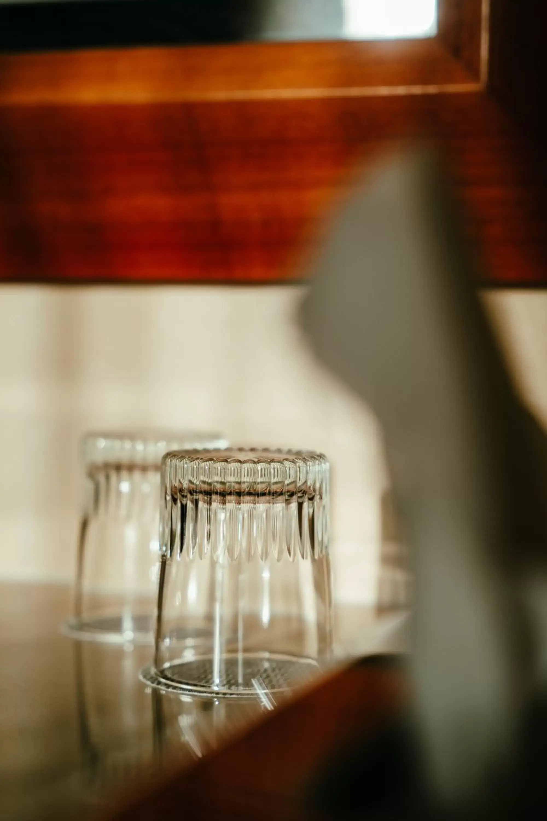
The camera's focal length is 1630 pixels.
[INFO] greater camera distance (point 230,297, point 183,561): point 230,297
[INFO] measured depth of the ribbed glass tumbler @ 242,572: 68.0 cm
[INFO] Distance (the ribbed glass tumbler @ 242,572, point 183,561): 3.7 cm
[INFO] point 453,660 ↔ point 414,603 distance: 6.2 cm
